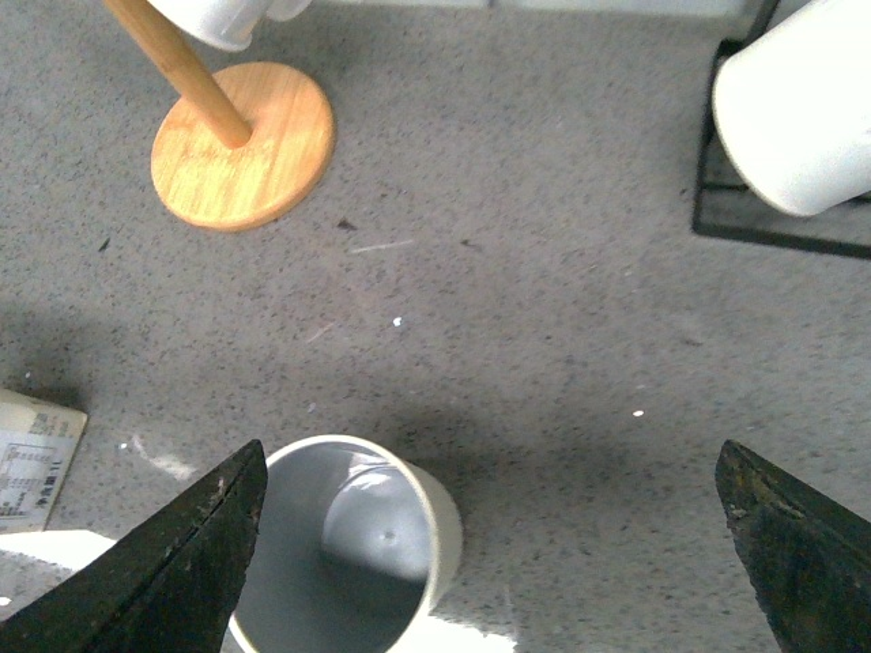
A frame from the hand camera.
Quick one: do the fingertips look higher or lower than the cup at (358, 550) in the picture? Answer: higher
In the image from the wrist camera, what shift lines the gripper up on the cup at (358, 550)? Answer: 0.047 m to the left and 0.159 m down
